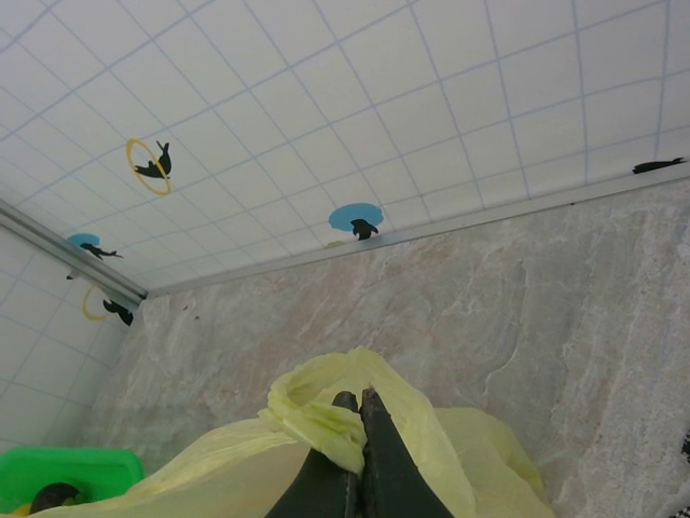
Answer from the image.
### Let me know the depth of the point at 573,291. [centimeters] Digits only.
45.1

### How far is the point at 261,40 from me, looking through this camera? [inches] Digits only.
17.5

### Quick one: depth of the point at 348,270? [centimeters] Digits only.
63.8

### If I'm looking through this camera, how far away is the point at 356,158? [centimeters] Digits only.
55.9

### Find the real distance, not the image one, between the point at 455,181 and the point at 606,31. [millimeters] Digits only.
230

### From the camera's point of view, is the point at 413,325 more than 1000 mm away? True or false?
False

